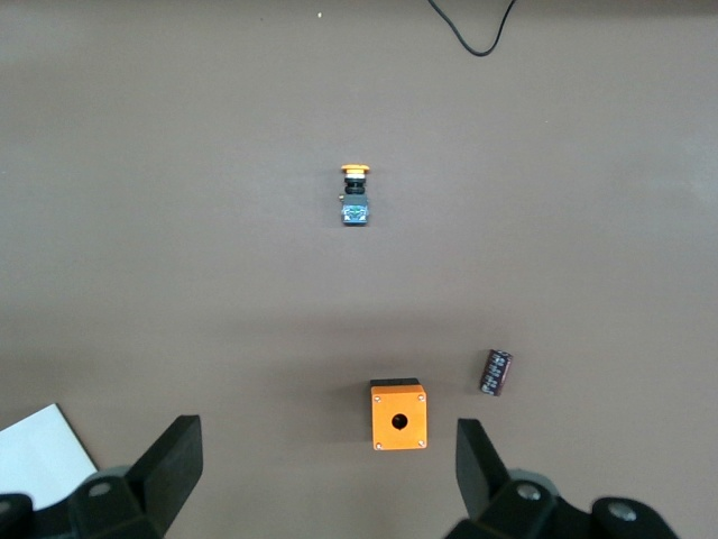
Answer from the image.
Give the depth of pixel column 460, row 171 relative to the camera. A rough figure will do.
Its depth is about 619 millimetres.
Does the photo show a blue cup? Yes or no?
no
